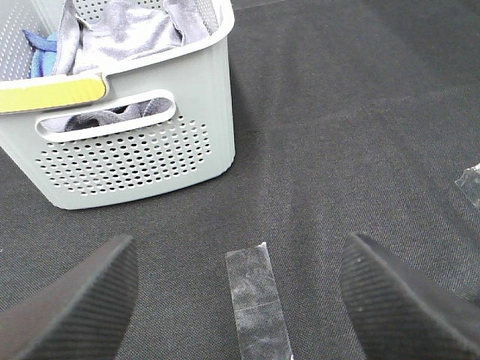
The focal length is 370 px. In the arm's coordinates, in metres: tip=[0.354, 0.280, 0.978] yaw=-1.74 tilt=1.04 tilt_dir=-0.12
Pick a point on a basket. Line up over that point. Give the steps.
Basket: pixel (151, 160)
Where the gripper would land: below the image
Gap right in the image ≈ -0.104 m
Gap up in the image ≈ 0.196 m
Image right, in the arm's axes = (cos(yaw), sin(yaw)) = (cos(-1.74), sin(-1.74)) = (-0.168, -0.986)
Image up, in the arm's axes = (-sin(yaw), cos(yaw)) = (0.986, -0.168)
Move = gap right × image right + gap up × image up = -0.104 × (-0.168, -0.986) + 0.196 × (0.986, -0.168) = (0.211, 0.070) m
Target = tip + move = (0.354, 0.280) + (0.211, 0.070) = (0.565, 0.350) m
Distance to move = √(0.211² + 0.070²) = 0.222 m
Lined up already (within 0.02 m)? 0.222 ≥ 0.02, so no
